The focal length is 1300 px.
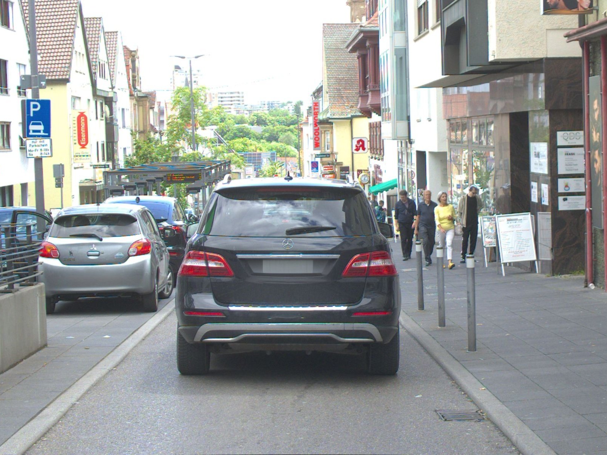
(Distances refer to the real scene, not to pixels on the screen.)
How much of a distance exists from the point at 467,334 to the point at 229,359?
3.97 meters

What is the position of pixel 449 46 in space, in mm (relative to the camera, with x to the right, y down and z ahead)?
(3345, -4123, 29708)

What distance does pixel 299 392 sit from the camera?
10.5 meters

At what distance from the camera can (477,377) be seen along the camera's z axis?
1107 cm

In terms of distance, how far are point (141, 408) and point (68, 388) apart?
114cm

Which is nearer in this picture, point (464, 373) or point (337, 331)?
point (337, 331)

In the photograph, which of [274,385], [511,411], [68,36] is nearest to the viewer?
[511,411]

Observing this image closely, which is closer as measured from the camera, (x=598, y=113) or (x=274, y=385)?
(x=274, y=385)

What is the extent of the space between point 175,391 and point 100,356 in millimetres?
2280

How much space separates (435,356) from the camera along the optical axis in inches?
514

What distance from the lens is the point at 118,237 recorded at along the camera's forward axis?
17.4 metres

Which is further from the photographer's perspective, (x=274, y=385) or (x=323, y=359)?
(x=323, y=359)

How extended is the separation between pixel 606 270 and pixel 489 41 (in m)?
5.47

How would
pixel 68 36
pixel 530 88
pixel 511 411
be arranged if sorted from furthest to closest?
1. pixel 68 36
2. pixel 530 88
3. pixel 511 411

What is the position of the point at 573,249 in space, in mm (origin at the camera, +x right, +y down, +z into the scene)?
(4561, 370, 22027)

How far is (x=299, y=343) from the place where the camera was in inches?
407

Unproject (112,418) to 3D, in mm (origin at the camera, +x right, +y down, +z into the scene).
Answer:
(-1359, 1351, 9256)

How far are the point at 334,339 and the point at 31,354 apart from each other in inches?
133

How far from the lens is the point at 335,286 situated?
10.4 meters

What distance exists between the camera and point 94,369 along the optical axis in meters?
11.7

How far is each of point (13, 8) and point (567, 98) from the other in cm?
3938

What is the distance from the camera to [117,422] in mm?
9034

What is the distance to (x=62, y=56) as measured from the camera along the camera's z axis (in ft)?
242
